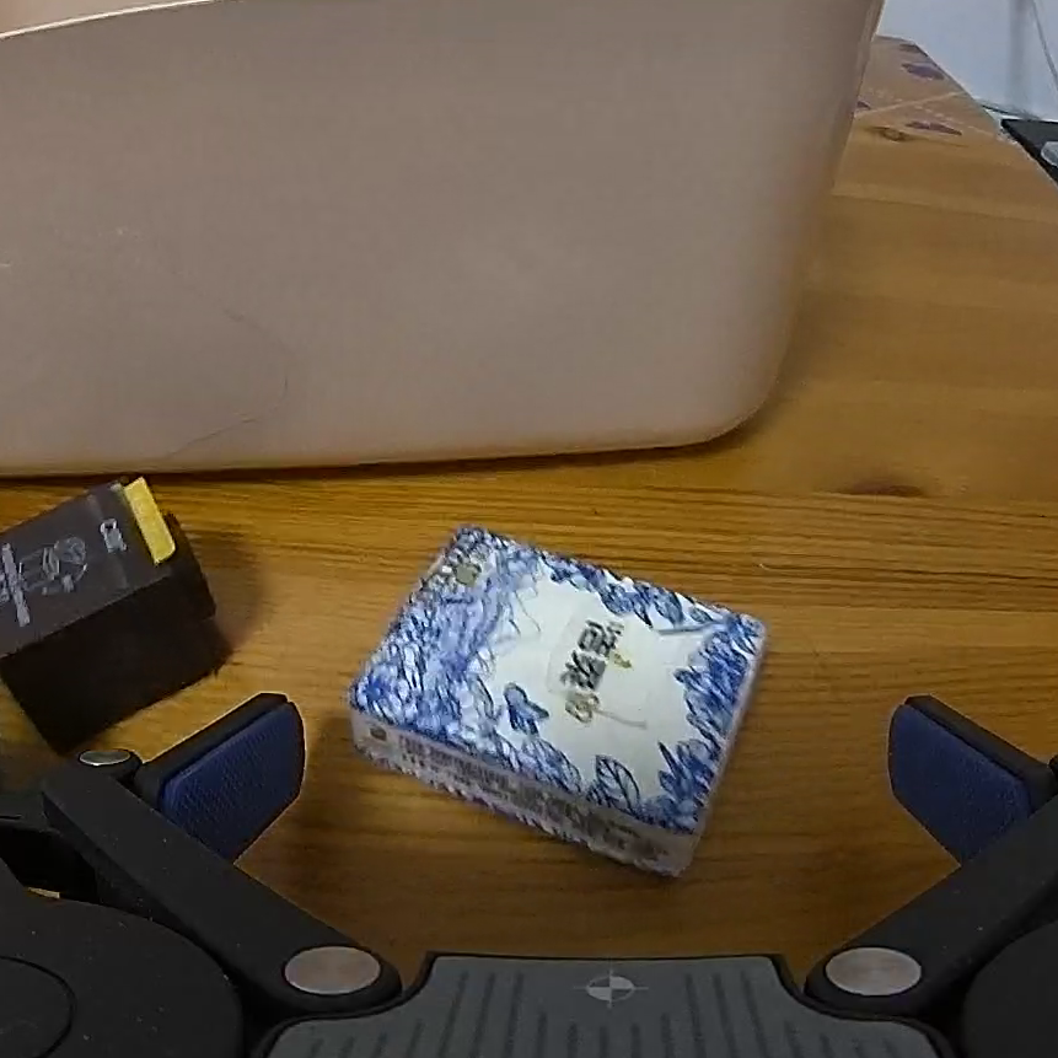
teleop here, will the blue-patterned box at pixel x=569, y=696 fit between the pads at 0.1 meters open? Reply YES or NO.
YES
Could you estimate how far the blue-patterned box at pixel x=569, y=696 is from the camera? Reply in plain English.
The estimated depth of the blue-patterned box at pixel x=569, y=696 from the camera is 0.154 meters.
